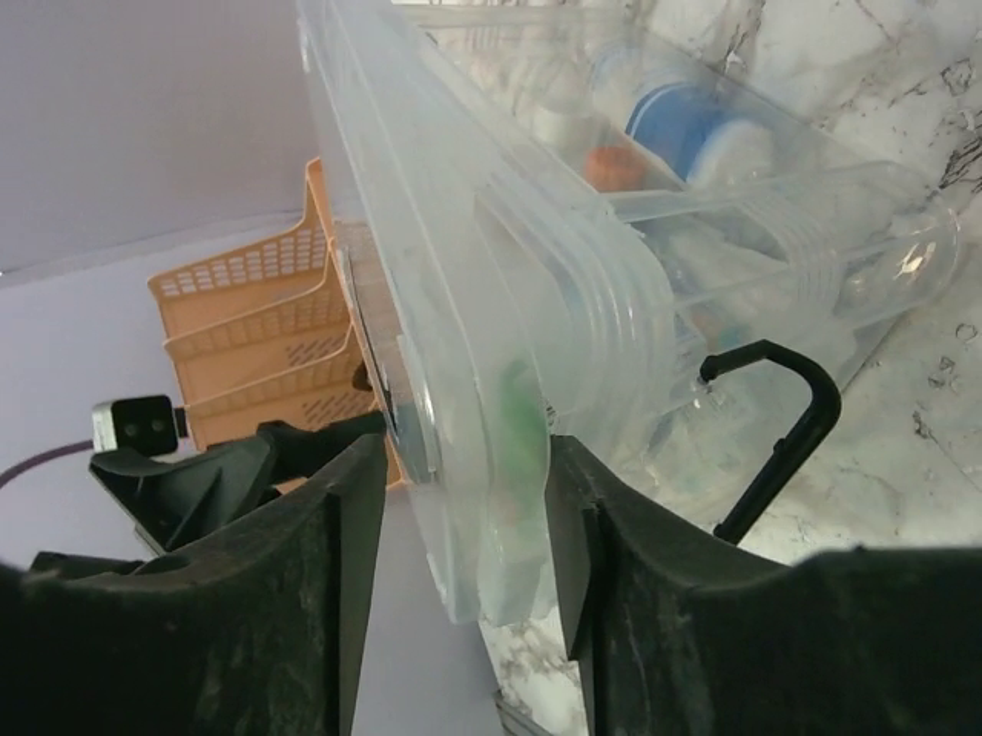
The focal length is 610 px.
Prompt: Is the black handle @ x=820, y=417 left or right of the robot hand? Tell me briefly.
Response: To grasp the black handle @ x=820, y=417, the jaws have to slide right.

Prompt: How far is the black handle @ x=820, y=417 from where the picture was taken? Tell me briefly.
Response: The black handle @ x=820, y=417 sits 157mm from the camera.

